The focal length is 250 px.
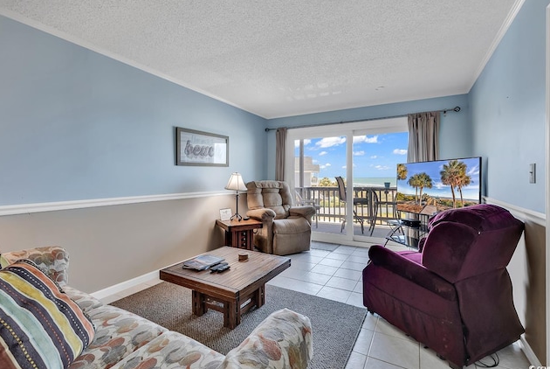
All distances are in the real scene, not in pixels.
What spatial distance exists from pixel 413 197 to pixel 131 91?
3.69 m

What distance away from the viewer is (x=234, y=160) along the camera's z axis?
429cm

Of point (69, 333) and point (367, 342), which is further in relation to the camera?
point (367, 342)

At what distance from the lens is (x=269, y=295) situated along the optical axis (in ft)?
8.42

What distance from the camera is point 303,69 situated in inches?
113

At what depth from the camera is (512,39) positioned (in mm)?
1949

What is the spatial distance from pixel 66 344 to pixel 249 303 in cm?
147

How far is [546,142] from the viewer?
4.72ft

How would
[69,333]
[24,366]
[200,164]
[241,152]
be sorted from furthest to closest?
[241,152], [200,164], [69,333], [24,366]

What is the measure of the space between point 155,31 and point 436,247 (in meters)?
2.75

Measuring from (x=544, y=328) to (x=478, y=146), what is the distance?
7.43ft

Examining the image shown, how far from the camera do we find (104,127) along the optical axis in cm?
251

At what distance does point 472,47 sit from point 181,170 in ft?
11.5

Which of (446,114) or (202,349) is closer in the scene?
(202,349)

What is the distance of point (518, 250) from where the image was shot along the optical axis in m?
1.87

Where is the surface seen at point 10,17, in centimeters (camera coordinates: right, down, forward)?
(-204, -129, 192)

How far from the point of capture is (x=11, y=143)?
6.37ft

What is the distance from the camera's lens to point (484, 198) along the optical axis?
2.76 metres

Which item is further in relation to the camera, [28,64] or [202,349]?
[28,64]

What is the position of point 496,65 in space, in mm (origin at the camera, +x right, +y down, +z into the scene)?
(2063, -1112, 2310)

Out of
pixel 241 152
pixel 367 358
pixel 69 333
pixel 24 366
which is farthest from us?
pixel 241 152

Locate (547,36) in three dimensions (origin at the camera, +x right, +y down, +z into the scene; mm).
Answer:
(1537, -835, 1395)

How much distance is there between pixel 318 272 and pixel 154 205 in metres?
2.20
